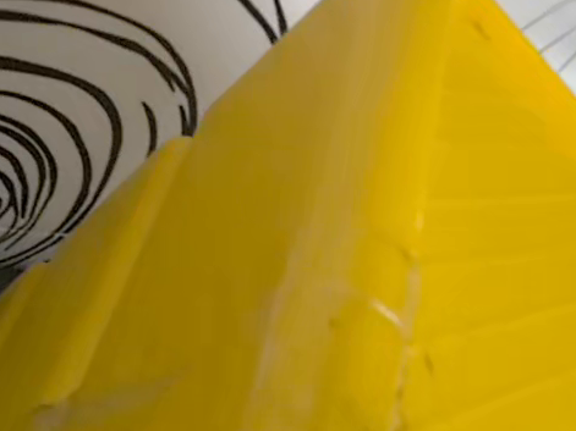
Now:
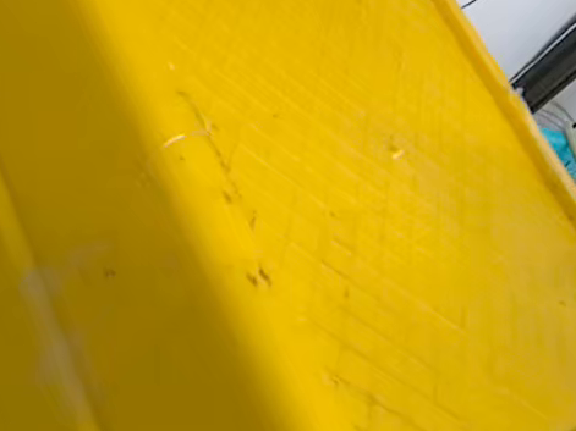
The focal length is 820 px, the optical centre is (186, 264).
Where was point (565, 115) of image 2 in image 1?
out of view
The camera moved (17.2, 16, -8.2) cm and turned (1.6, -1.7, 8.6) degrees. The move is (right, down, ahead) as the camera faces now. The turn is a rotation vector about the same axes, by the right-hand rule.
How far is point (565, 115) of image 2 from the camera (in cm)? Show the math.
Same point in image 1: out of view, so can't triangulate
Depth ≈ 84.7 cm
